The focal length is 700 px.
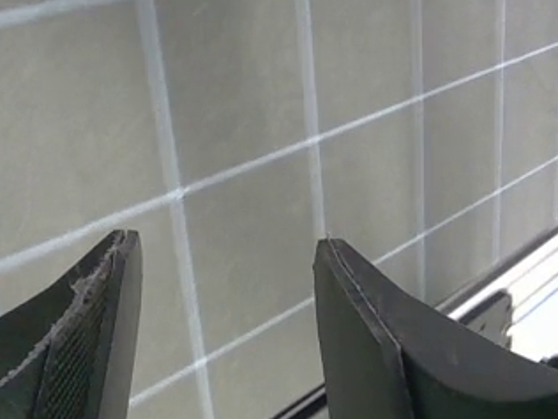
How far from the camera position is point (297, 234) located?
0.44 metres

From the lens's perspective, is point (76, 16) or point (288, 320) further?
point (288, 320)

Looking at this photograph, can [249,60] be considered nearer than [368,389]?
No

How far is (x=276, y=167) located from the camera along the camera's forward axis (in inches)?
16.33

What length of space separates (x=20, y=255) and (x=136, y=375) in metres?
0.10

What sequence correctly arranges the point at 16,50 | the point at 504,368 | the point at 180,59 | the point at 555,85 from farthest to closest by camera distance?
1. the point at 555,85
2. the point at 180,59
3. the point at 16,50
4. the point at 504,368

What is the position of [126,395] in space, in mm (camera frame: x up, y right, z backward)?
(-35, -29, -132)

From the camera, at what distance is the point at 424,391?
0.07 metres

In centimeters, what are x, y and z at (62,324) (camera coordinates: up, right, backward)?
(-1.5, -2.9, -9.3)

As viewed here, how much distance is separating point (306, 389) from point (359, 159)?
0.16 meters

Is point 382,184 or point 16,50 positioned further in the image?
point 382,184

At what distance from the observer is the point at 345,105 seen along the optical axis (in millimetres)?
442

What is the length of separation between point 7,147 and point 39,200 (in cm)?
3.0

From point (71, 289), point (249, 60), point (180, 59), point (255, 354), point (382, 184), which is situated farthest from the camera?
point (382, 184)

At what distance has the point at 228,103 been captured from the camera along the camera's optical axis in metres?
0.38

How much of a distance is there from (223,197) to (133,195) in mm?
59

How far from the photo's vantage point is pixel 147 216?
0.36 meters

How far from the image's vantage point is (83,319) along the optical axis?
0.10m

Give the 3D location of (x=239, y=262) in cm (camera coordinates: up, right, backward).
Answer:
(-3.1, -2.4, -41.4)

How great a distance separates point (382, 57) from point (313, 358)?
208 millimetres

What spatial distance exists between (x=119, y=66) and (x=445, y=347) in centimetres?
27.3

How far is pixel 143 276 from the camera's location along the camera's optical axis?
1.216 ft

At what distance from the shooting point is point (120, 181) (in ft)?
1.13
